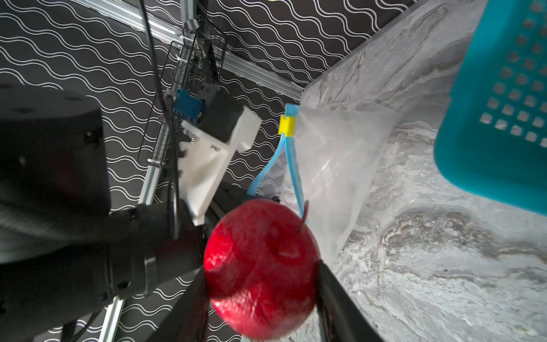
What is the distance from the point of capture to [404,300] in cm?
23.6

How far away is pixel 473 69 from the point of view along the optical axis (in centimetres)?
14.2

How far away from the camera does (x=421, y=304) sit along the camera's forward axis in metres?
0.220

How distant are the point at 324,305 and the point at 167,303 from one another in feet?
2.157

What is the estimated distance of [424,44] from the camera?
0.291 metres

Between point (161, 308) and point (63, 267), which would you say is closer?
point (63, 267)

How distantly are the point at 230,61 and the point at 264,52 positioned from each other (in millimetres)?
121

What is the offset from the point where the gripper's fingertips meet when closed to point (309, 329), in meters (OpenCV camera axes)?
(0.089, 0.246, 0.277)

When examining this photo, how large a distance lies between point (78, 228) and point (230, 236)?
7.4 centimetres

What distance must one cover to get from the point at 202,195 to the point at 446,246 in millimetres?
265

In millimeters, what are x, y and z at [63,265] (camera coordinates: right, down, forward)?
(-106, 49, 101)

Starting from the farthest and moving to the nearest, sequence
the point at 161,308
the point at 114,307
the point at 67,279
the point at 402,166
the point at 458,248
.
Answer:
the point at 161,308, the point at 114,307, the point at 402,166, the point at 458,248, the point at 67,279

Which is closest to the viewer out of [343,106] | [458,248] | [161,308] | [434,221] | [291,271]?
[291,271]

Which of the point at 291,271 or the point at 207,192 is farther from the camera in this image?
the point at 207,192

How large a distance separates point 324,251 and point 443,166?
281 mm

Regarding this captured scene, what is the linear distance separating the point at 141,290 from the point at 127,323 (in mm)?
602

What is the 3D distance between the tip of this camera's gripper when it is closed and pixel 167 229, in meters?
0.081

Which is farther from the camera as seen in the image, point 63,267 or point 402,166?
point 402,166

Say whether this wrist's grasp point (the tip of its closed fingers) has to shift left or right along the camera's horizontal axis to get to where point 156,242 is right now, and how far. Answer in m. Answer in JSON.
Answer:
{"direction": "left", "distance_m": 0.071}

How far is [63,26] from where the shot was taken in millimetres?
506

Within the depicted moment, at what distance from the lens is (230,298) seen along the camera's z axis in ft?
0.255

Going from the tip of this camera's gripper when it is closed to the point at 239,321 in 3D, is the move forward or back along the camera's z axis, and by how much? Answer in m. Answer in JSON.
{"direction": "back", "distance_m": 0.018}

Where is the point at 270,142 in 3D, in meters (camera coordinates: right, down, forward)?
(0.023, -0.078, 0.695)

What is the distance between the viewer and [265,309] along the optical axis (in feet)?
0.246

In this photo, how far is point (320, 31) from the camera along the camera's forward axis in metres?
0.469

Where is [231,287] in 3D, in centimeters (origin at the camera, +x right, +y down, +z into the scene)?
(-1.3, 4.7, 7.8)

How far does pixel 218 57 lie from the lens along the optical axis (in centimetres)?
59.2
